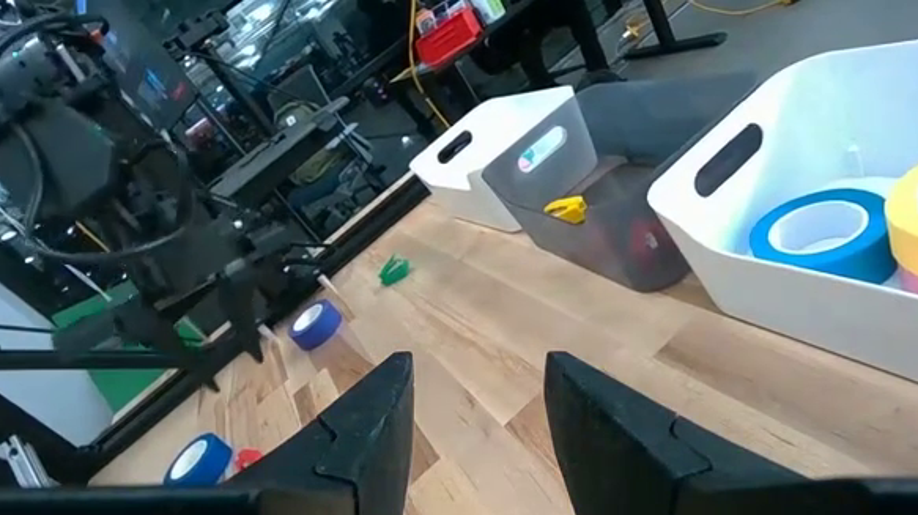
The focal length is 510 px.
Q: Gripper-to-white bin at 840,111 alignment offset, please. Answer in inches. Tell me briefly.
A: Just 8.5 inches to the right and 1.9 inches up.
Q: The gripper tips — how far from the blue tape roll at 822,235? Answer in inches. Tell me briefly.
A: Distance is 9.8 inches.
